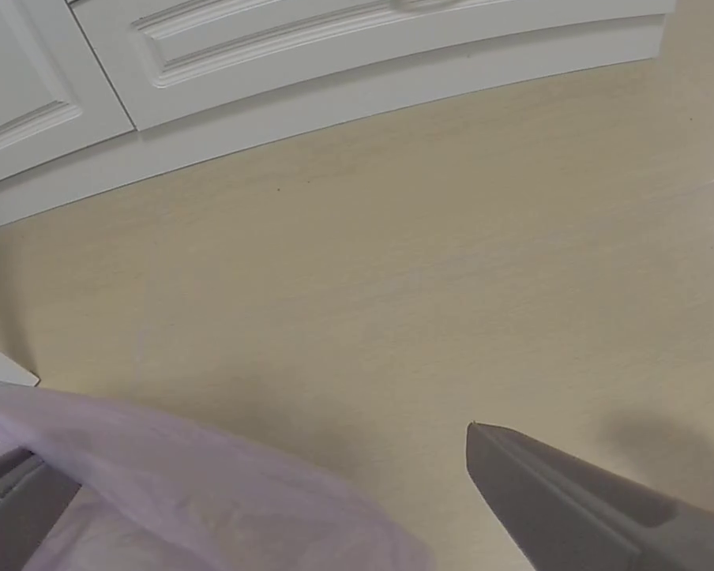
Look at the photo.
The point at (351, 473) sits 0.287 m from the camera.
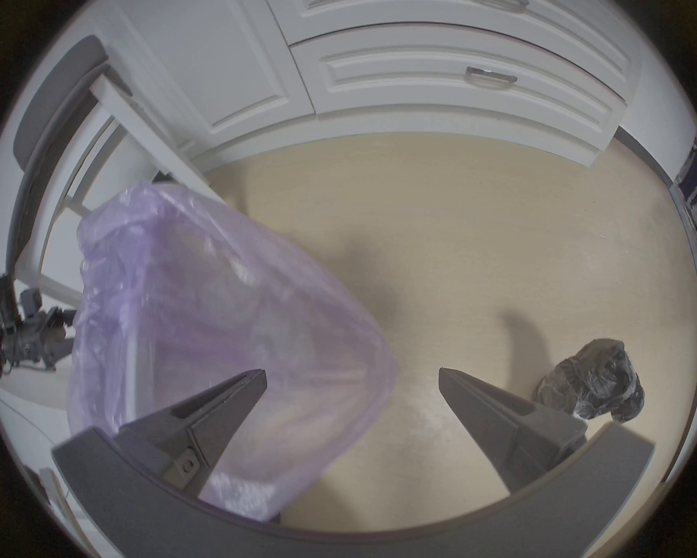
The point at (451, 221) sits 0.287 m from the camera.
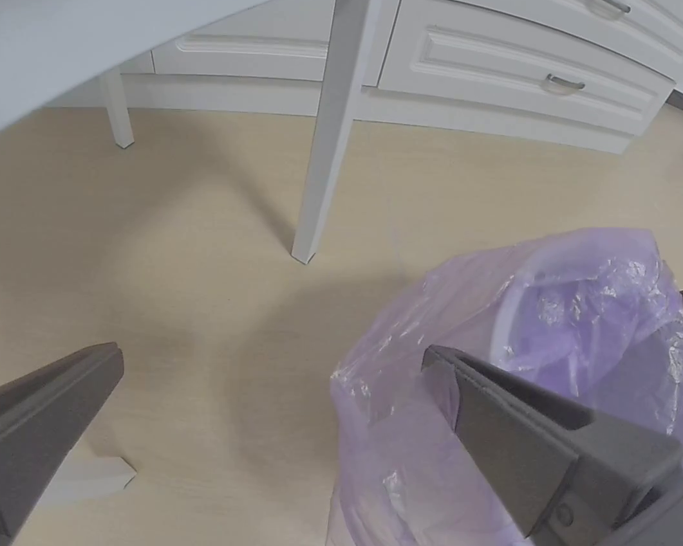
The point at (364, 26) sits 0.179 m from the camera.
